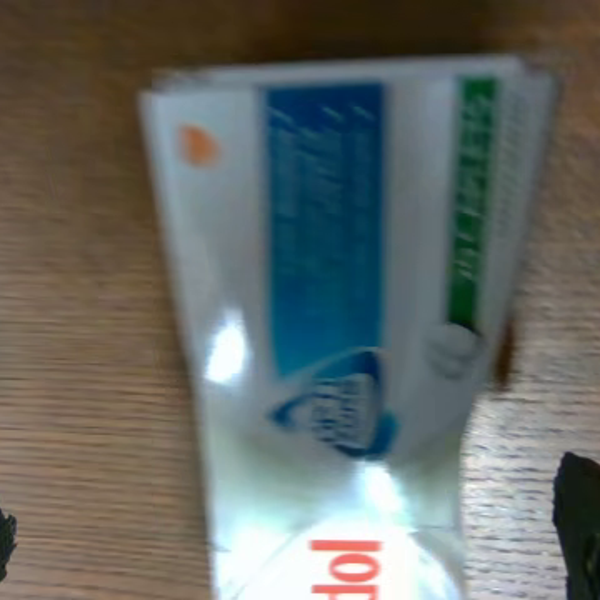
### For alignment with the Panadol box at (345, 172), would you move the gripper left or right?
right

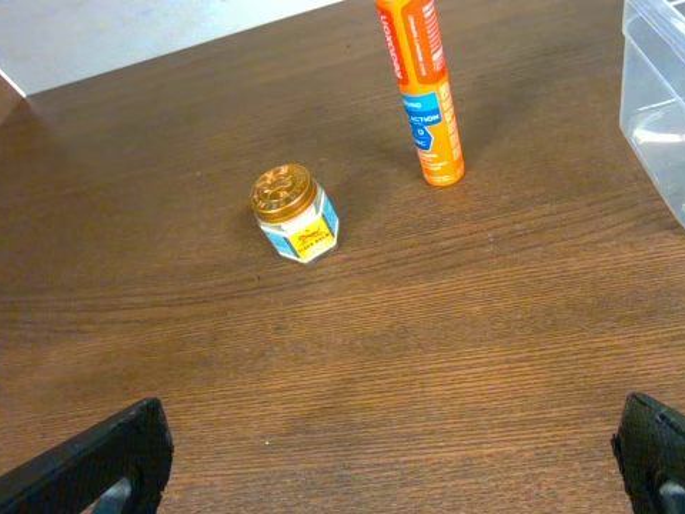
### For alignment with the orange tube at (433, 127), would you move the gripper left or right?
right

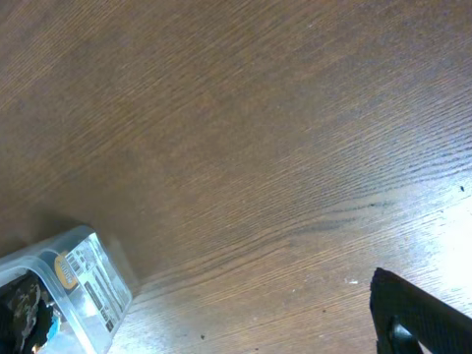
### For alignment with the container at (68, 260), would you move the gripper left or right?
left

